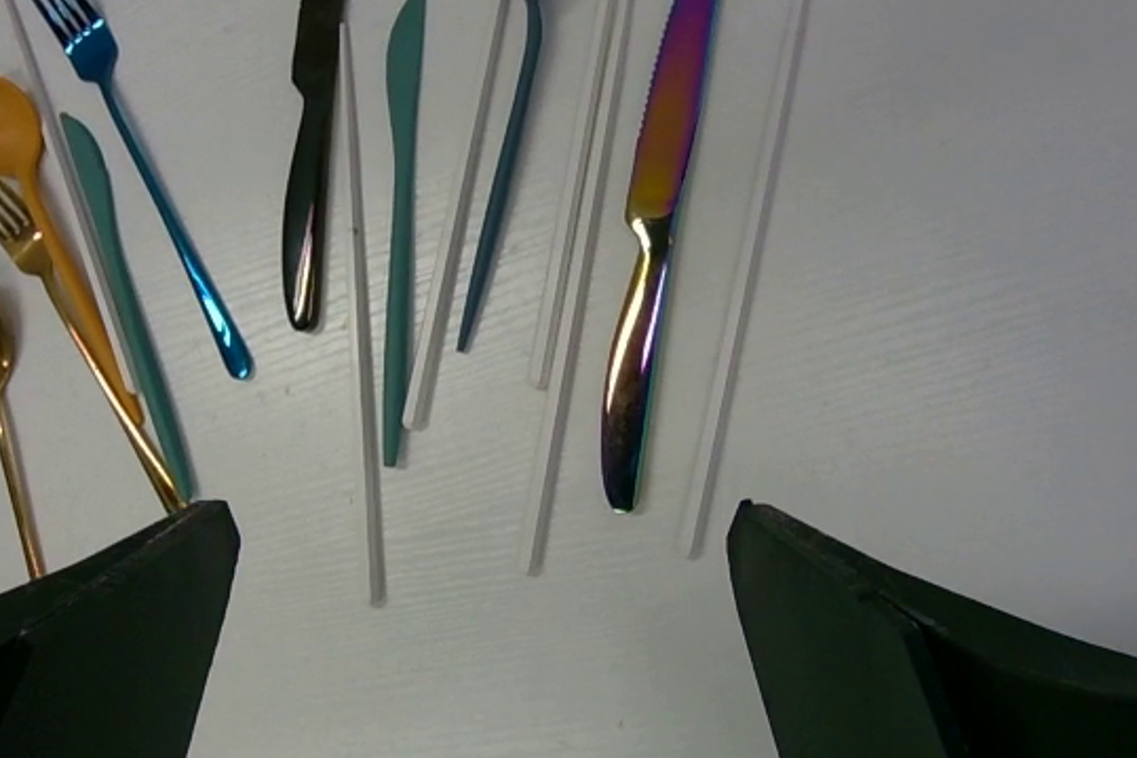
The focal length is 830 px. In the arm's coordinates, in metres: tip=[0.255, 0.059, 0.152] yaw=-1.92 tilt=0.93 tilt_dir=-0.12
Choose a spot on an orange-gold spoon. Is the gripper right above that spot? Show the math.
Orange-gold spoon: at (20, 176)
Going straight down, the gripper lands at: (608, 479)
Offset right in the picture ≈ -0.263 m
Offset up in the picture ≈ 0.136 m
Picture right, in the arm's axes = (cos(yaw), sin(yaw)) = (cos(-1.92), sin(-1.92)) = (-0.342, -0.940)
Picture up, in the arm's axes = (-sin(yaw), cos(yaw)) = (0.940, -0.342)
Move = offset right × picture right + offset up × picture up = -0.263 × (-0.342, -0.940) + 0.136 × (0.940, -0.342) = (0.218, 0.201) m
New position = tip + move = (0.255, 0.059) + (0.218, 0.201) = (0.473, 0.260) m
Length of the move = √(0.218² + 0.201²) = 0.297 m
Lined up (within 0.02 m)? 0.297 ≥ 0.02, so no
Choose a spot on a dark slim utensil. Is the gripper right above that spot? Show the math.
Dark slim utensil: at (515, 134)
Going straight down, the gripper lands at: (608, 479)
Offset right in the picture ≈ -0.033 m
Offset up in the picture ≈ 0.128 m
Picture right, in the arm's axes = (cos(yaw), sin(yaw)) = (cos(-1.92), sin(-1.92)) = (-0.342, -0.940)
Picture up, in the arm's axes = (-sin(yaw), cos(yaw)) = (0.940, -0.342)
Move = offset right × picture right + offset up × picture up = -0.033 × (-0.342, -0.940) + 0.128 × (0.940, -0.342) = (0.132, -0.013) m
New position = tip + move = (0.255, 0.059) + (0.132, -0.013) = (0.387, 0.046) m
Length of the move = √(0.132² + (-0.013)²) = 0.133 m
Lined up (within 0.02 m)? 0.133 ≥ 0.02, so no
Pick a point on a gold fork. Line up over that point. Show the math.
Gold fork: at (62, 302)
Going straight down, the gripper lands at: (608, 479)
Offset right in the picture ≈ -0.243 m
Offset up in the picture ≈ 0.077 m
Picture right, in the arm's axes = (cos(yaw), sin(yaw)) = (cos(-1.92), sin(-1.92)) = (-0.342, -0.940)
Picture up, in the arm's axes = (-sin(yaw), cos(yaw)) = (0.940, -0.342)
Move = offset right × picture right + offset up × picture up = -0.243 × (-0.342, -0.940) + 0.077 × (0.940, -0.342) = (0.155, 0.202) m
New position = tip + move = (0.255, 0.059) + (0.155, 0.202) = (0.410, 0.261) m
Length of the move = √(0.155² + 0.202²) = 0.255 m
Already lined up (within 0.02 m)? 0.255 ≥ 0.02, so no
